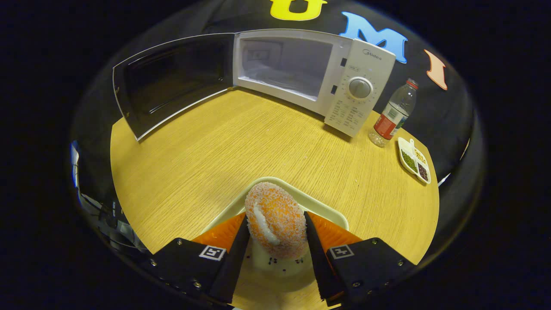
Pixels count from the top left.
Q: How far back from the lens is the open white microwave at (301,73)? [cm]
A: The camera is 28.9cm from the open white microwave at (301,73).
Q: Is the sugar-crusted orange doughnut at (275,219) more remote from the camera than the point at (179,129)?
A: no
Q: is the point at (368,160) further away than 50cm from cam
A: no
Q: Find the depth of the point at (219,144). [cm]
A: Its depth is about 23.4cm.
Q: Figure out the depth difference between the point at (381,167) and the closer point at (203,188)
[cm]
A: Close to 7.1cm.
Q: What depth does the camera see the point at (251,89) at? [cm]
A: I'd say 39.3cm.
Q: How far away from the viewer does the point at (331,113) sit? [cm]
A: The camera is 26.8cm from the point at (331,113).
